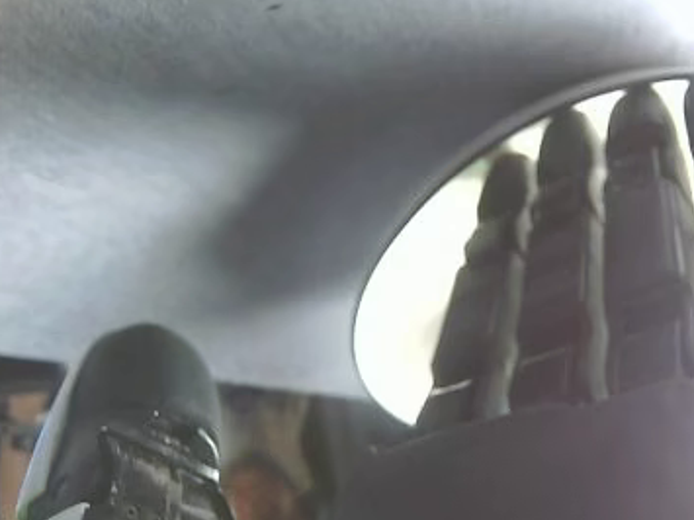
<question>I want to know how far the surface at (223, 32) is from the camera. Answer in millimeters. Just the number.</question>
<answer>135</answer>
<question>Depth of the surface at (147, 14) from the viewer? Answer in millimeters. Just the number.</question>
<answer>128</answer>
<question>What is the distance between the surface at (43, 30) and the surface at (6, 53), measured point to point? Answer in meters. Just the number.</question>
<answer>0.010</answer>
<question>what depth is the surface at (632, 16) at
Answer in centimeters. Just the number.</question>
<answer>14.9</answer>
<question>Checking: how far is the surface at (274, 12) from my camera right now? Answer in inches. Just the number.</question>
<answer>5.2</answer>
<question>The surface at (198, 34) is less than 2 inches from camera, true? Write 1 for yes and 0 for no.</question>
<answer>0</answer>
